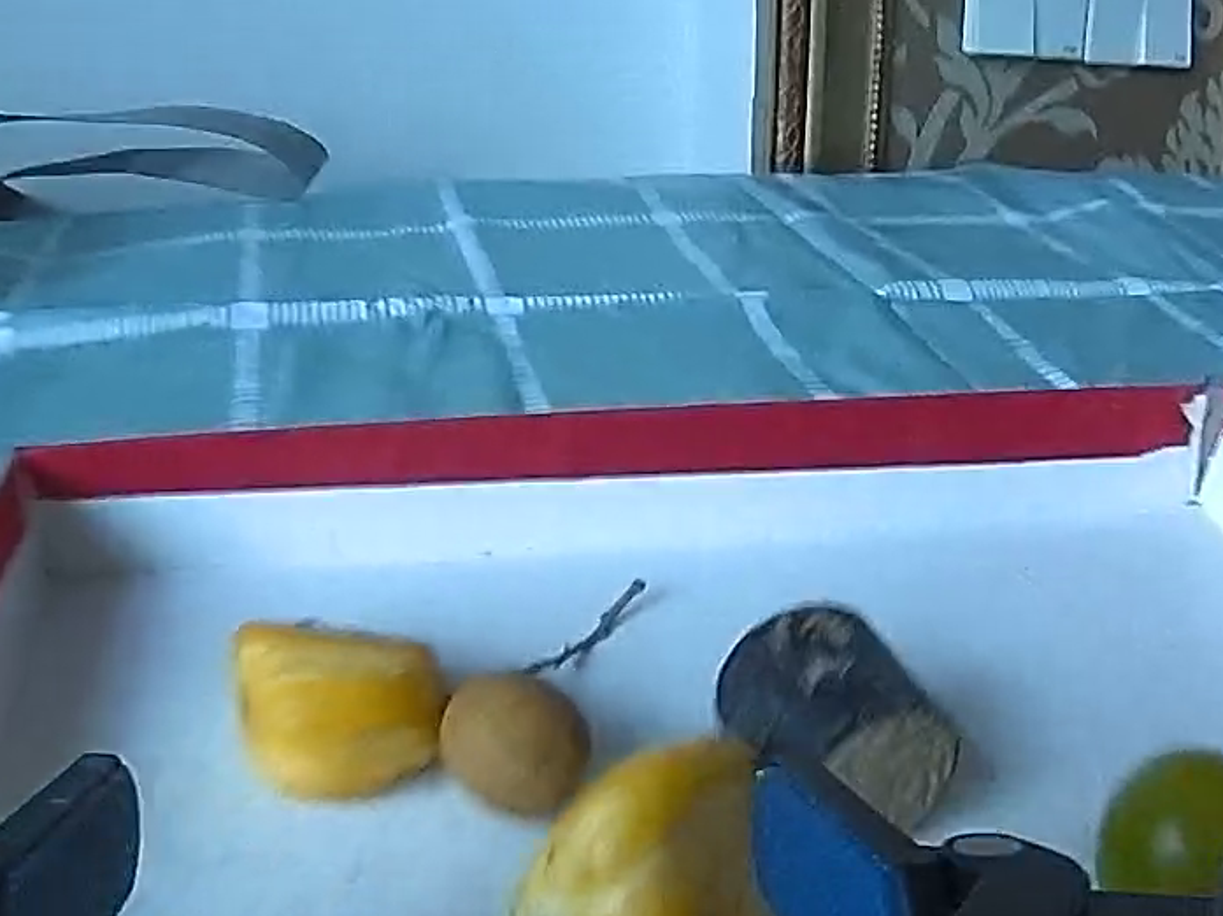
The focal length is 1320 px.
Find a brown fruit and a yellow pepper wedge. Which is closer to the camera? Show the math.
Brown fruit: pixel (516, 739), depth ≈ 22.3 cm
Yellow pepper wedge: pixel (634, 915), depth ≈ 18.2 cm
Compare the depths: 18.2 < 22.3
Closer: yellow pepper wedge
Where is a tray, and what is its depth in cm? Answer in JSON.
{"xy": [1101, 581], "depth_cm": 29.4}
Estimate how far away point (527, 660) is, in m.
0.27
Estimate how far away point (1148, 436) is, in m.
0.32
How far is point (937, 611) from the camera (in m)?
0.29
